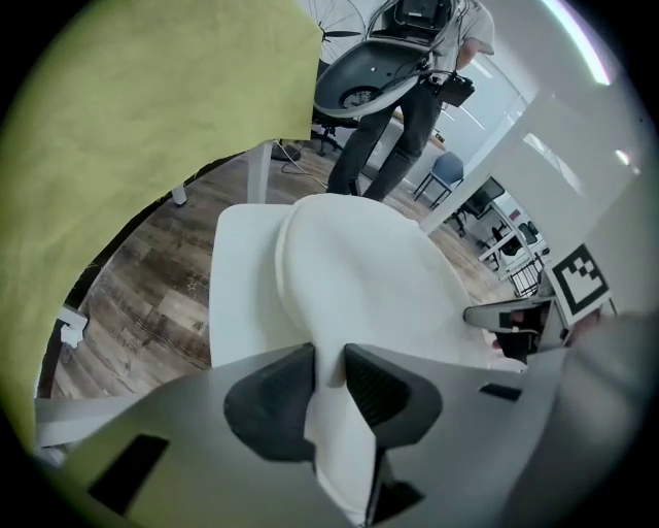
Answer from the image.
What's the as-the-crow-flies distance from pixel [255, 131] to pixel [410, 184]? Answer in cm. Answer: 260
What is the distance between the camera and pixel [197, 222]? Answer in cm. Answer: 63
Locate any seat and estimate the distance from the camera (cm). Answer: [241, 278], 13 cm
